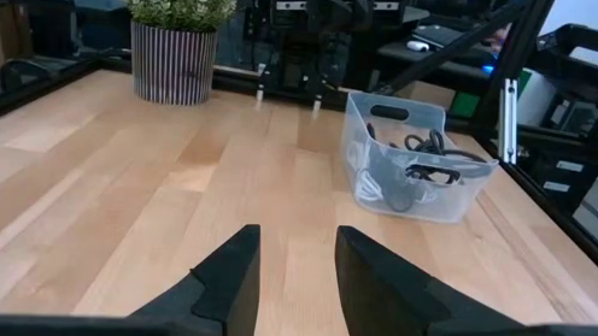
Operator: How far are the tips of the gripper jaws from the bin at column 416, row 179 (cm)?
Robot: 33.3 centimetres
